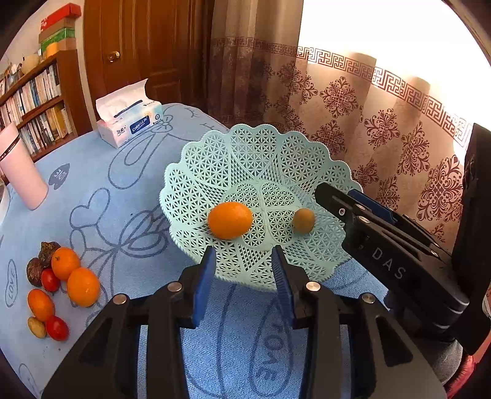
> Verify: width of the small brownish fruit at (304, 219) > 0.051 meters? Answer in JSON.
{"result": false}
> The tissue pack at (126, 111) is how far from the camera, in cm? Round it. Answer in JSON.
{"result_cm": 29}
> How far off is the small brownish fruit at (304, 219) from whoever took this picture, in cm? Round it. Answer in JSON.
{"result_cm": 19}
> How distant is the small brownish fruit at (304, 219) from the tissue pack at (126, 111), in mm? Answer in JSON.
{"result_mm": 364}
